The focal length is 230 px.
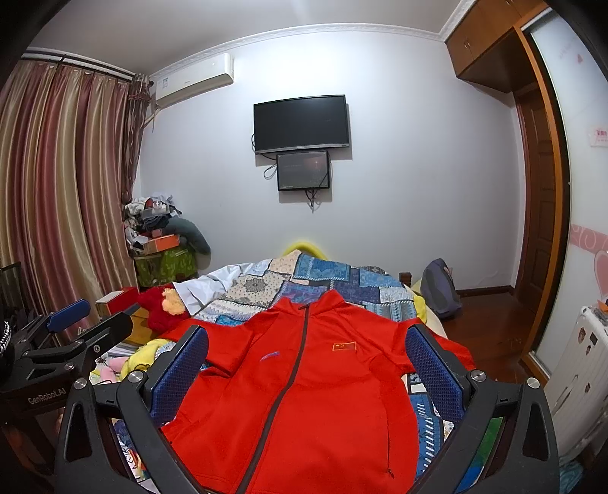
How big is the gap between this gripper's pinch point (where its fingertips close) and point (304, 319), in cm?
59.5

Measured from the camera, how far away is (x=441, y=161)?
158.0cm

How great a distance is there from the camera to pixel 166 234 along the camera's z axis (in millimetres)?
1662

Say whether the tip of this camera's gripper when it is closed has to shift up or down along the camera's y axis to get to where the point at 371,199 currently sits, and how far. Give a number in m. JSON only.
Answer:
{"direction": "up", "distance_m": 0.489}

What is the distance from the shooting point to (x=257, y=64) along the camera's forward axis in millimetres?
1532

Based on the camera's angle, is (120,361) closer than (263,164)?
Yes

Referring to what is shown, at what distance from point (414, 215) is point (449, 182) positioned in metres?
0.443

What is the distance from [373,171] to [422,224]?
1.948ft

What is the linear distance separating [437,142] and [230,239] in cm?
198.6

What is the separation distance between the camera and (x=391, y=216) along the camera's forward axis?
177.6 centimetres

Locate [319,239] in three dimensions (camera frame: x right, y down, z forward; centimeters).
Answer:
(10.3, -13.5, 191.1)

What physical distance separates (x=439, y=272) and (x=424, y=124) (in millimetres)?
1225

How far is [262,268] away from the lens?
114.1 cm

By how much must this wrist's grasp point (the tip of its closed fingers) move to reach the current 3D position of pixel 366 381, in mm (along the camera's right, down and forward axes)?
(114, 202, 259)

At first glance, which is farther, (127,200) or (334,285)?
(127,200)

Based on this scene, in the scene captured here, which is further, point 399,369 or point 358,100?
point 358,100

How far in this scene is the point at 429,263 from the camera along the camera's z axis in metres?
1.830

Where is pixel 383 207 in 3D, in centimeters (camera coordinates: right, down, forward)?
(61.6, -39.2, 176.4)

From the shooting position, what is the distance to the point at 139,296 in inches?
30.33

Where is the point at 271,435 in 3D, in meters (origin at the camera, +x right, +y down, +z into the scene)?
(-0.052, 0.266, 0.270)

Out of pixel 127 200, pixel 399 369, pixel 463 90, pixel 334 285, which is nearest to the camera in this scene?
pixel 399 369

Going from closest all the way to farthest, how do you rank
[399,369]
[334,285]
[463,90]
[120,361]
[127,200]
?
1. [399,369]
2. [120,361]
3. [334,285]
4. [463,90]
5. [127,200]

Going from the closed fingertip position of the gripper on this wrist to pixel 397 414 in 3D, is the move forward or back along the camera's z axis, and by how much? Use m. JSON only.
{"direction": "forward", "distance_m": 0.168}

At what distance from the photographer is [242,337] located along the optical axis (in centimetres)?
69.3

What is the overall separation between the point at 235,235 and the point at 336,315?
153.3 centimetres

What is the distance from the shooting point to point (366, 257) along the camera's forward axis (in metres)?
1.898

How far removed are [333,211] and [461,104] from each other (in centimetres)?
158.6
